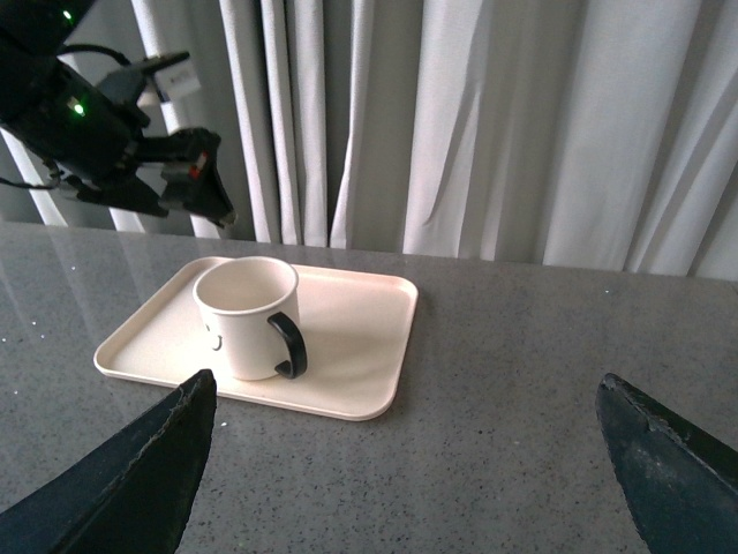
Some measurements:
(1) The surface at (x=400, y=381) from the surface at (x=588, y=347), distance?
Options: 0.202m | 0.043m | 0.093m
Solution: 0.202m
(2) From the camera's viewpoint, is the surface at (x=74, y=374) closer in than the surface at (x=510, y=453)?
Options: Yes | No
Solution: No
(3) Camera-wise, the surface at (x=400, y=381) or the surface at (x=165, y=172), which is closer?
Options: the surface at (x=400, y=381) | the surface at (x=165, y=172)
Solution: the surface at (x=165, y=172)
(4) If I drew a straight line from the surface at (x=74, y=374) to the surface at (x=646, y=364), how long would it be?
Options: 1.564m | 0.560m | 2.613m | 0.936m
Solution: 0.560m
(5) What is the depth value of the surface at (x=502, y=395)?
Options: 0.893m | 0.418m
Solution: 0.418m
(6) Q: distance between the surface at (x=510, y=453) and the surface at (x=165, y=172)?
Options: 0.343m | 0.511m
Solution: 0.343m
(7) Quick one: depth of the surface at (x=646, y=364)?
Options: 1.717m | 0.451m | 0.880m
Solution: 0.451m
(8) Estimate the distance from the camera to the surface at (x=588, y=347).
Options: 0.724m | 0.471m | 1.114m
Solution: 0.471m
